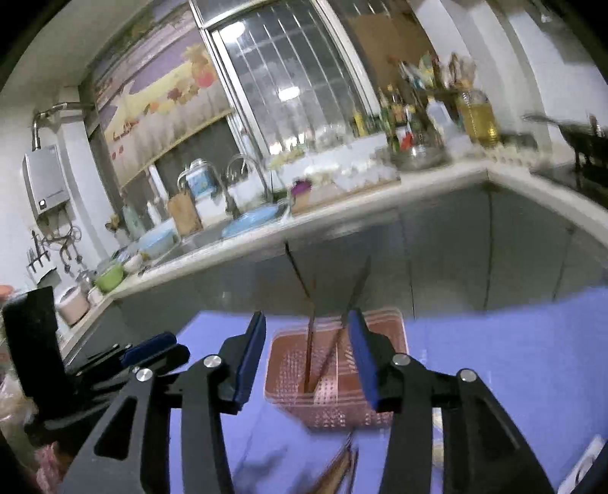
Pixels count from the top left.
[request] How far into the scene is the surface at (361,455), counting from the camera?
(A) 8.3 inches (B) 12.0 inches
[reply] A
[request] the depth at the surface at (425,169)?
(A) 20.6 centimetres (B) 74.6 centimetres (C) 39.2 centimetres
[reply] B
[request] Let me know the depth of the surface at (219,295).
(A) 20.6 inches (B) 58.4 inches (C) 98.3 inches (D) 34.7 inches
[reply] D
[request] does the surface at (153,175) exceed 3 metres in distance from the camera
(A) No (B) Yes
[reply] A
